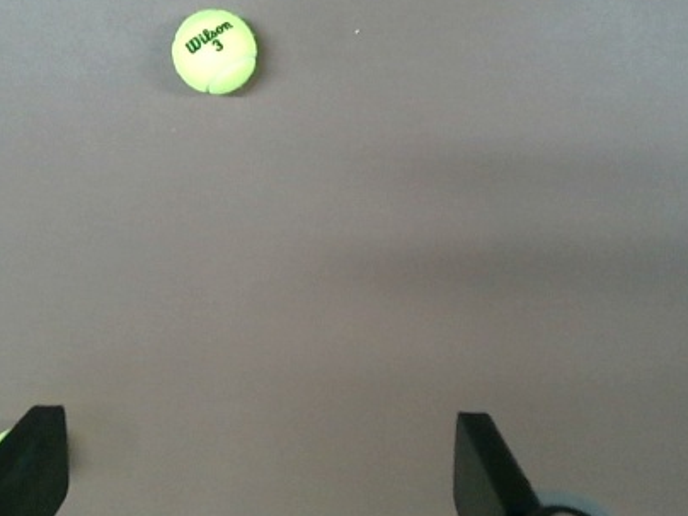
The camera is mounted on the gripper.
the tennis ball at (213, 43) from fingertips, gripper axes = 0.061m to the left, then 0.153m up, then 0.370m forward
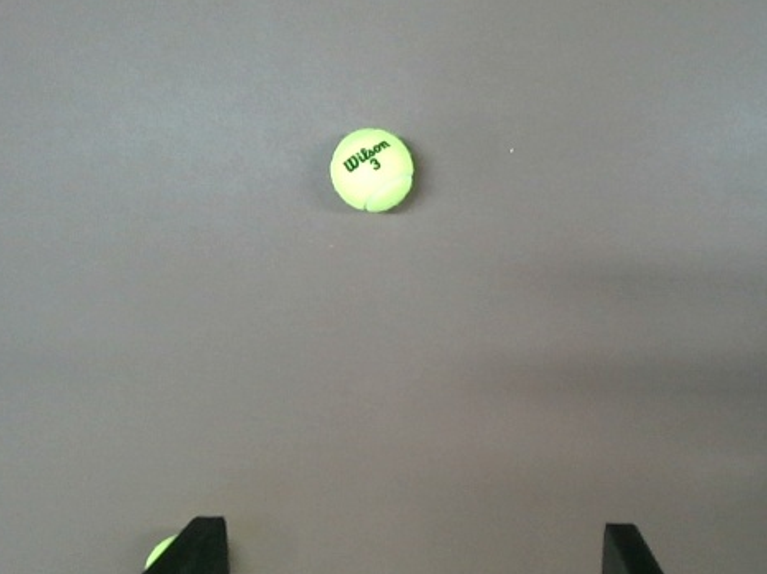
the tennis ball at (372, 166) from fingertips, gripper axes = 0.057m to the left, then 0.152m up, then 0.362m forward
